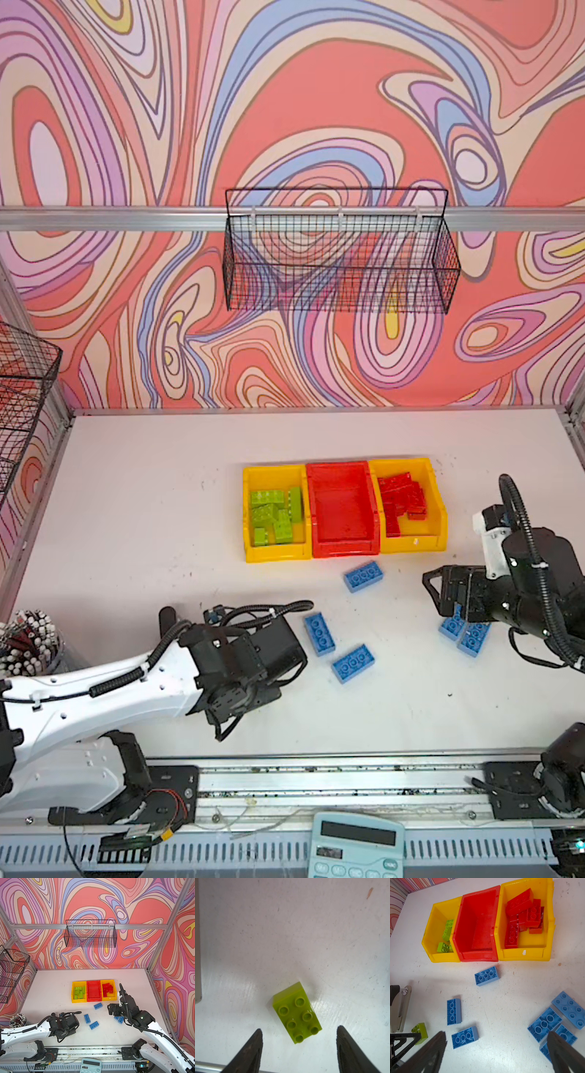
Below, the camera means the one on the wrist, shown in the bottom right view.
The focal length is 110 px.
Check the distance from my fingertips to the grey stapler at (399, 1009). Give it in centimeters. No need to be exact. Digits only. 44
